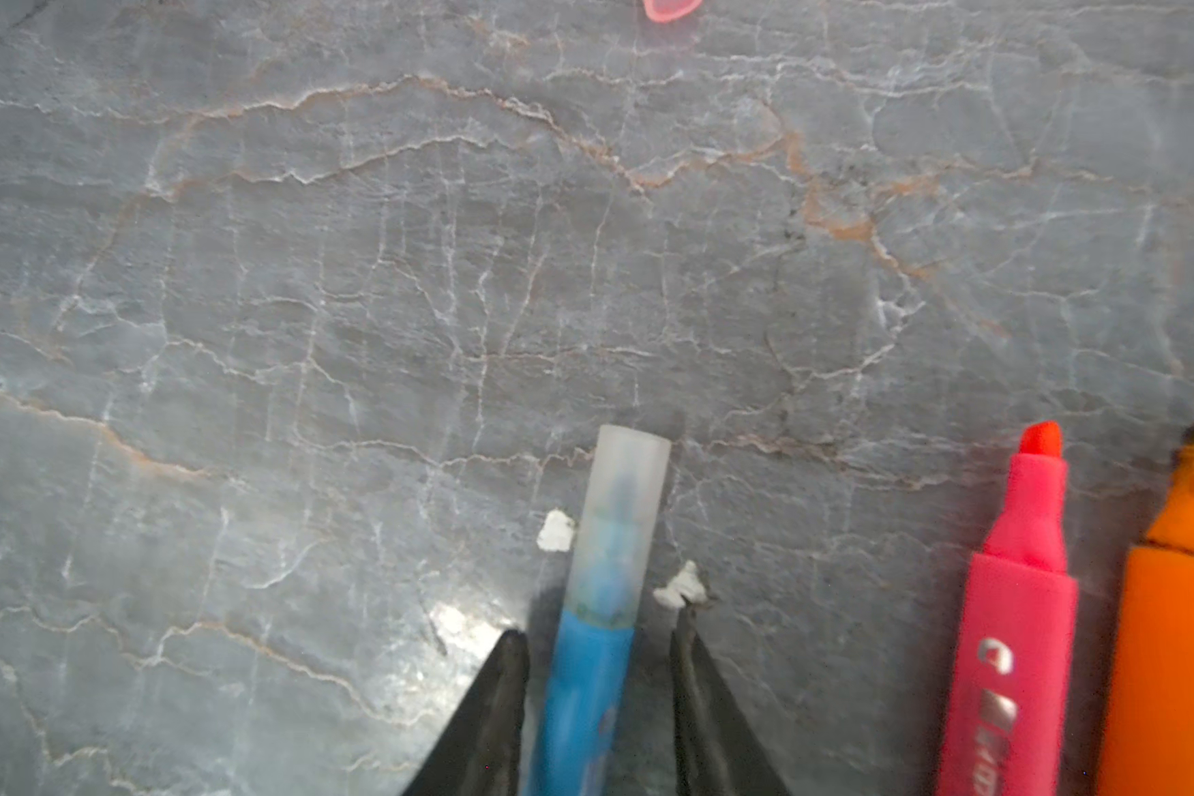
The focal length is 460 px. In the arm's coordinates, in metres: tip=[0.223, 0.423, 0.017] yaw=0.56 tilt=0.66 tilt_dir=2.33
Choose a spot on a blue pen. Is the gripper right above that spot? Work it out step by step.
Blue pen: pixel (610, 555)
Spot straight below the gripper: (588, 657)
Error right in the picture ≈ 0.005 m
Error up in the picture ≈ 0.019 m
Picture right, in the arm's axes = (cos(yaw), sin(yaw)) = (cos(0.56), sin(0.56)) = (0.847, 0.531)
Picture up, in the arm's axes = (-sin(yaw), cos(yaw)) = (-0.531, 0.847)
Move = error right × picture right + error up × picture up = 0.005 × (0.847, 0.531) + 0.019 × (-0.531, 0.847) = (-0.006, 0.019) m
Target = tip + move = (0.223, 0.423) + (-0.006, 0.019) = (0.217, 0.442) m
Distance to move = √((-0.006)² + 0.019²) = 0.01992 m
Lined up (within 0.02 m)? 0.01992 < 0.02, so yes
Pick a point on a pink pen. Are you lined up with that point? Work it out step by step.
Pink pen: pixel (997, 774)
Spot straight below the gripper: (588, 657)
Error right in the picture ≈ 0.071 m
Error up in the picture ≈ -0.014 m
Picture right, in the arm's axes = (cos(yaw), sin(yaw)) = (cos(0.56), sin(0.56)) = (0.847, 0.531)
Picture up, in the arm's axes = (-sin(yaw), cos(yaw)) = (-0.531, 0.847)
Move = error right × picture right + error up × picture up = 0.071 × (0.847, 0.531) + (-0.014) × (-0.531, 0.847) = (0.068, 0.026) m
Target = tip + move = (0.223, 0.423) + (0.068, 0.026) = (0.291, 0.449) m
Distance to move = √(0.068² + 0.026²) = 0.073 m
Lined up (within 0.02 m)? 0.073 ≥ 0.02, so no
